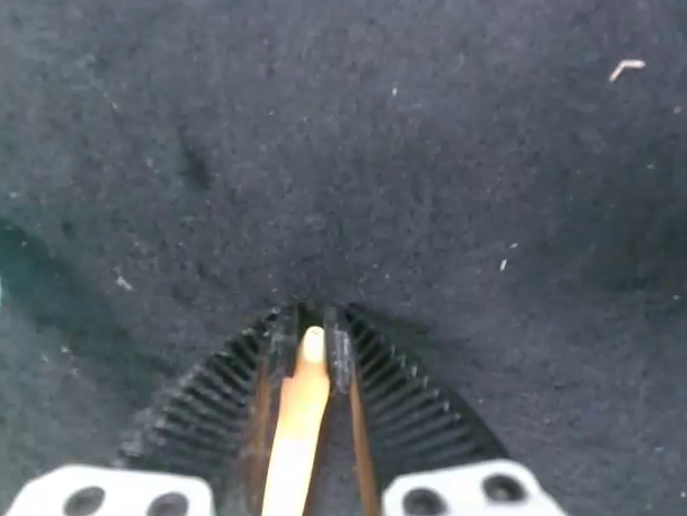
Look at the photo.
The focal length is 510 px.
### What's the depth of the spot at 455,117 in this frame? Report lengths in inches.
Relative to the camera, the spot at 455,117 sits at a depth of 4.0 in.

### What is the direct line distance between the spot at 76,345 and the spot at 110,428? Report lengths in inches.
In the real scene, the spot at 76,345 and the spot at 110,428 are separated by 1.1 in, point to point.

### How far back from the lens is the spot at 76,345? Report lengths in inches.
In camera coordinates, the spot at 76,345 has a depth of 5.2 in.

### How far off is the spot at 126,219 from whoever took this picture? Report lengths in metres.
The camera sees the spot at 126,219 at a depth of 0.115 m.

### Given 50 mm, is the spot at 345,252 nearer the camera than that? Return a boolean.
False

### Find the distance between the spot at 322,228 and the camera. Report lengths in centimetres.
The spot at 322,228 is at a depth of 11.3 cm.

